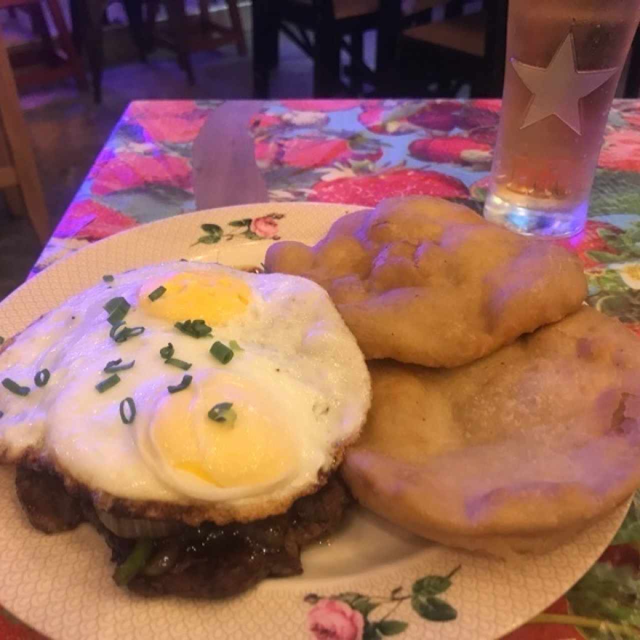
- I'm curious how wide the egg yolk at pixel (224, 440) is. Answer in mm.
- roughly 49 millimeters
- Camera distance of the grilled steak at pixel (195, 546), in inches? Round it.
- roughly 13 inches
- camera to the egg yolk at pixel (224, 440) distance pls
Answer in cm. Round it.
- roughly 34 centimeters
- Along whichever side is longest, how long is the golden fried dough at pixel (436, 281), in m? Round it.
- roughly 0.12 meters
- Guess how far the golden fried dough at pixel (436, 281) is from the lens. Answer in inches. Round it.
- roughly 16 inches
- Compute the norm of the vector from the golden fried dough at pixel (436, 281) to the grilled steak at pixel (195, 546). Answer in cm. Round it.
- roughly 14 centimeters
